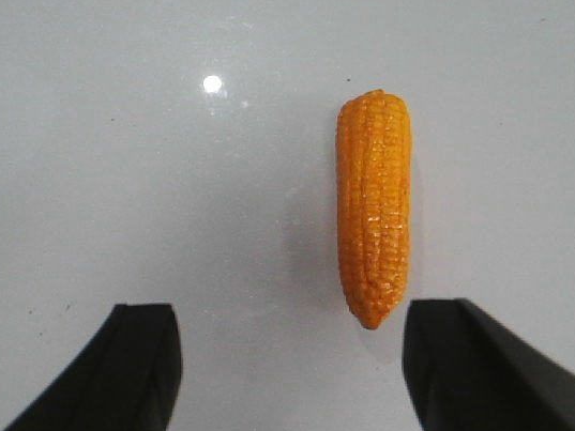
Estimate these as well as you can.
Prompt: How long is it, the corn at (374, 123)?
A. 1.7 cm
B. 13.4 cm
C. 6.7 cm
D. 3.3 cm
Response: B

